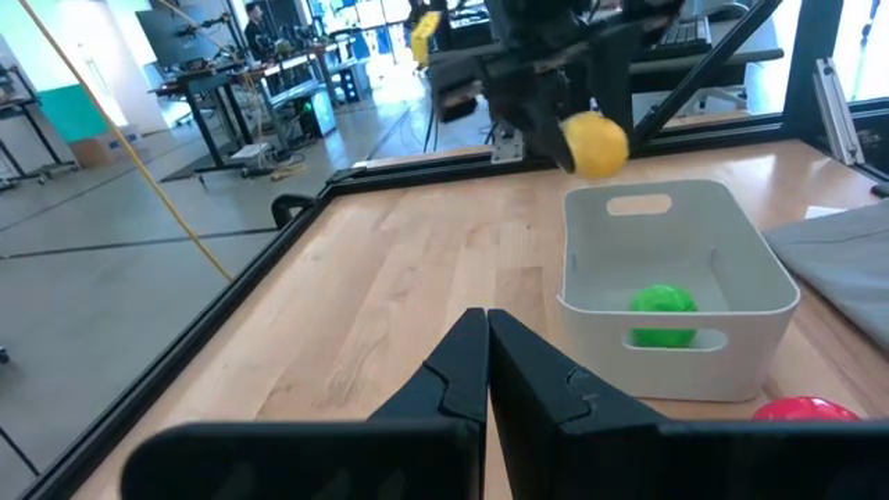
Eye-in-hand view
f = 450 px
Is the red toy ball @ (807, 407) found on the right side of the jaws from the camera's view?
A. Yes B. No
A.
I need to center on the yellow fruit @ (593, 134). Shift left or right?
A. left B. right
B.
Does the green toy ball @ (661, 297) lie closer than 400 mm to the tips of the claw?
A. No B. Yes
B.
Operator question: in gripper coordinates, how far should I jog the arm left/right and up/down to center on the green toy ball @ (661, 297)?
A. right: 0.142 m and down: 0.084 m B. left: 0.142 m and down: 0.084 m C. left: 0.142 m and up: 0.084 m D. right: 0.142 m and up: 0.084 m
A.
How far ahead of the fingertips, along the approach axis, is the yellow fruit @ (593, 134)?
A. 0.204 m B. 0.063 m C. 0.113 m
A.
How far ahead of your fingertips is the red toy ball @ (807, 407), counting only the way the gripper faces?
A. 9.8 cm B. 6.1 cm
A.
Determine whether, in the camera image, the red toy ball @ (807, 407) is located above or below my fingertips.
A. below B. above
A.
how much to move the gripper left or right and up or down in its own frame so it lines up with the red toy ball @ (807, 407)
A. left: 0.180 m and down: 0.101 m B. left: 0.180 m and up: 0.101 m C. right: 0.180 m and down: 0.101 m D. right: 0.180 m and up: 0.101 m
C.
